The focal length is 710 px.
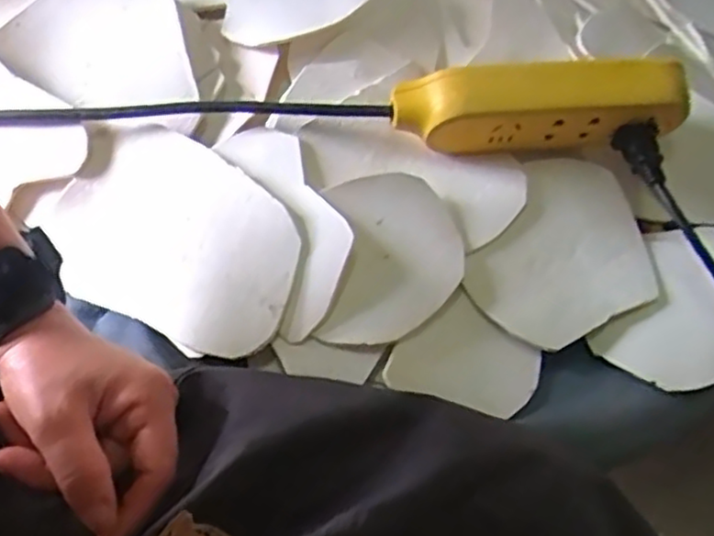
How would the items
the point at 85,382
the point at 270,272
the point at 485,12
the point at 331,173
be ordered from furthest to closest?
the point at 485,12 > the point at 331,173 > the point at 270,272 > the point at 85,382

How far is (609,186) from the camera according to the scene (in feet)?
1.608

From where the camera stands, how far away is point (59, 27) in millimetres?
466

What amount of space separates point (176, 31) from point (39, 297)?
224mm

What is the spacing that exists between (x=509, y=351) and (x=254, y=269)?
158 mm

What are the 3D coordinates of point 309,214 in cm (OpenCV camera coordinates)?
(-2.7, -3.1, 41.1)

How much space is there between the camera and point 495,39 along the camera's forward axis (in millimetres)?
584

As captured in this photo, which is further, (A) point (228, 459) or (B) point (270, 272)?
(B) point (270, 272)

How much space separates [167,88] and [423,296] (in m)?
0.213

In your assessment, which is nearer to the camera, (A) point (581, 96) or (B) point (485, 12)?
(A) point (581, 96)

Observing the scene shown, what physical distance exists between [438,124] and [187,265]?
6.89 inches

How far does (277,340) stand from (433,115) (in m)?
0.167

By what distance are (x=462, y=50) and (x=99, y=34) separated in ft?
0.842

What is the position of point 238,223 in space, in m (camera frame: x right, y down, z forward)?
(-0.069, -0.026, 0.410)

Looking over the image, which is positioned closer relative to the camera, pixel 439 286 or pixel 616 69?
pixel 439 286

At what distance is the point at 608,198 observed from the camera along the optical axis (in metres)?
0.485

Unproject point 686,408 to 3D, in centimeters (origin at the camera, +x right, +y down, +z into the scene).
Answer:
(19.6, 8.4, 42.1)

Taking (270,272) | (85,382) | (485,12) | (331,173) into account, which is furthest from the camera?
(485,12)

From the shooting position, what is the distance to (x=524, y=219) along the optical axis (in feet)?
1.503

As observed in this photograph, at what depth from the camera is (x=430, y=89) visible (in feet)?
1.427

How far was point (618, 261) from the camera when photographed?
1.493 feet

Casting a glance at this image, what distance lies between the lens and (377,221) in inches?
16.65

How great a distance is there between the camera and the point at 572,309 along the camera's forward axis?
429 mm
